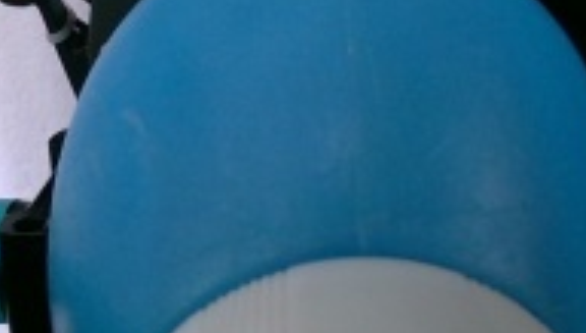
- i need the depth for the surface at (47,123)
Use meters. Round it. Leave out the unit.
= 0.25
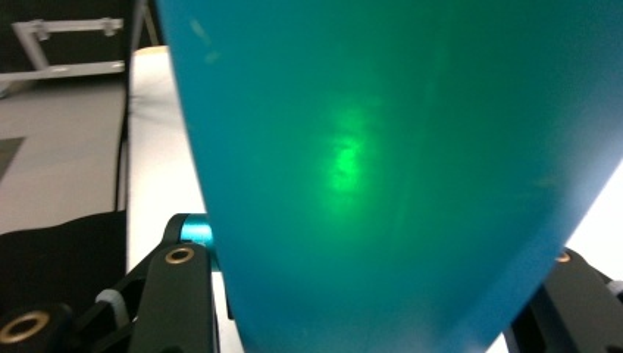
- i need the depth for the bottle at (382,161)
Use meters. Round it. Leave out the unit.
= 0.04
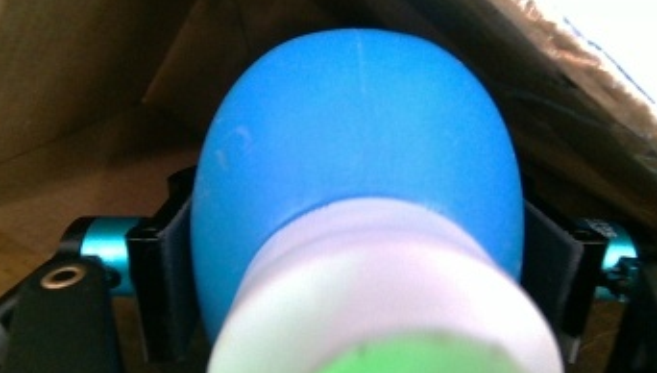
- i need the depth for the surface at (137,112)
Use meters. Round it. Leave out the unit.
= 0.19
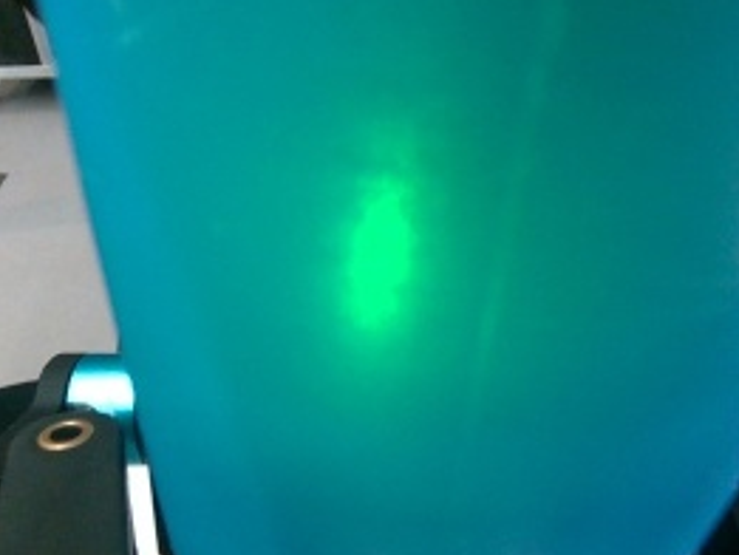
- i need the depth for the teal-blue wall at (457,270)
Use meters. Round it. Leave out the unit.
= 0.05
